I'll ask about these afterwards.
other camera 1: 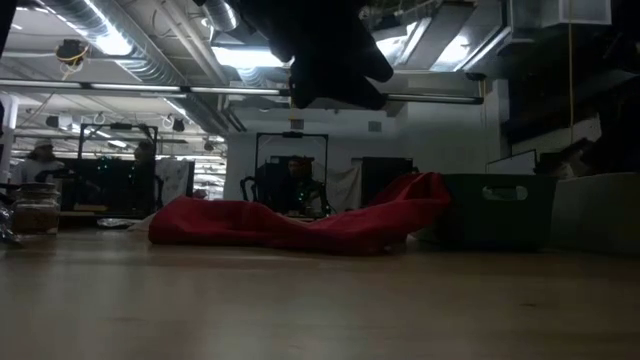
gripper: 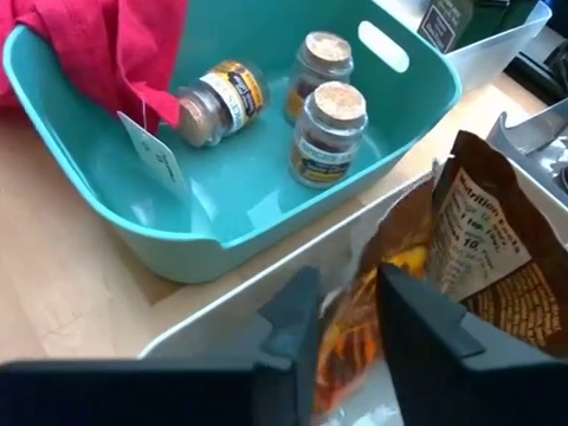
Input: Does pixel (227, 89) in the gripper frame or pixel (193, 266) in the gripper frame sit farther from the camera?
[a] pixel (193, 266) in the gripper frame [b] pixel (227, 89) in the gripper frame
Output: b
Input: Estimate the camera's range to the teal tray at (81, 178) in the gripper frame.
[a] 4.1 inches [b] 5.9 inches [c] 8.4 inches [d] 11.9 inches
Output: b
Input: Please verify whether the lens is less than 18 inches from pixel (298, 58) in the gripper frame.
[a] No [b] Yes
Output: b
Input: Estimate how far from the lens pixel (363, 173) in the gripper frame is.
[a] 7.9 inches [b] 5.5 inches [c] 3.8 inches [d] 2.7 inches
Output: a
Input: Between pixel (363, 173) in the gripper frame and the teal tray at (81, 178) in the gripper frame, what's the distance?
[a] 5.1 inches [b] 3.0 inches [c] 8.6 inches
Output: a
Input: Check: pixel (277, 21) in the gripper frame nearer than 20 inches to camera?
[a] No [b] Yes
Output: b
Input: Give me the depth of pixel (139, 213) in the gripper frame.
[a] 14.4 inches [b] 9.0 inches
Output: b
